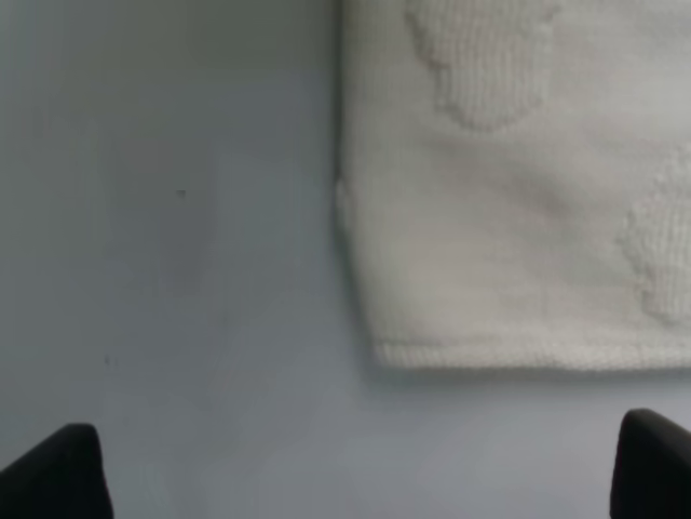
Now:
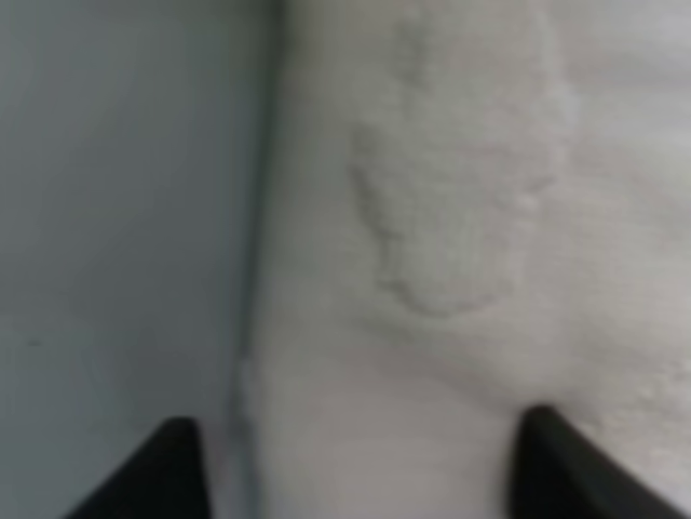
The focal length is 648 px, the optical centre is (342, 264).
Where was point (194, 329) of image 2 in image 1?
[273, 174]
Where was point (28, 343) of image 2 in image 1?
[155, 199]
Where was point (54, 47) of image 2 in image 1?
out of view
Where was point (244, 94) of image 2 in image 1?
out of view
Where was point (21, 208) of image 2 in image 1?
[143, 96]
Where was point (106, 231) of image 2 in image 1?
[205, 107]
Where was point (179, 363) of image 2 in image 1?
[264, 202]
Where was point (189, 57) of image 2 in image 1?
out of view
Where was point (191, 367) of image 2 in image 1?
[273, 204]
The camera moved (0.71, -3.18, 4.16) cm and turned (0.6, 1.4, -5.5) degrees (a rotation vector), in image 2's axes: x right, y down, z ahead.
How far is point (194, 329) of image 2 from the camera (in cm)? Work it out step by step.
Same point in image 1: (273, 174)
Lens distortion: small
Without the rotation = (273, 174) rotated by (-0.6, -1.4, 5.5) degrees = (266, 174)
Parallax in y = 174 − 329 = -155 px
Pixels from centre = 174 − 264 = -90 px
Depth = (focal length × move down − pixels from centre × move ahead) / parallax = (648 × (-3.18) − (-90) × 4.16) / (-155) = (-2060.64 − (-374.4)) / (-155) = -1686.24 / (-155) = 10.9 cm
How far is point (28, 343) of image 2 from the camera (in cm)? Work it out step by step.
Same point in image 1: (155, 199)
Lens distortion: small
Without the rotation = (155, 199) rotated by (-0.6, -1.4, 5.5) degrees = (145, 187)
Parallax in y = 187 − 343 = -156 px
Pixels from centre = 187 − 264 = -77 px
Depth = (focal length × move down − pixels from centre × move ahead) / parallax = (648 × (-3.18) − (-77) × 4.16) / (-156) = (-2060.64 − (-320.32)) / (-156) = -1740.32 / (-156) = 11.2 cm
